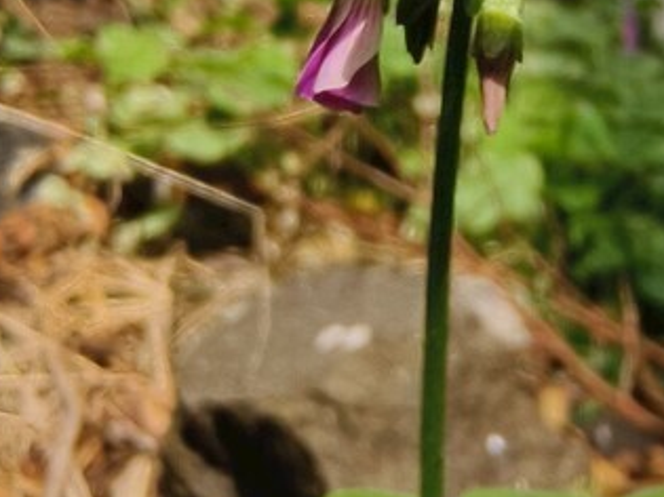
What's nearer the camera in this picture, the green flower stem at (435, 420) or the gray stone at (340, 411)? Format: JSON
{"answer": "green flower stem"}
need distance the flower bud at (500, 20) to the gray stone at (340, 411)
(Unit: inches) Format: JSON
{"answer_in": 4}
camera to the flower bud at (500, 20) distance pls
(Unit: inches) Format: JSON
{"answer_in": 3}
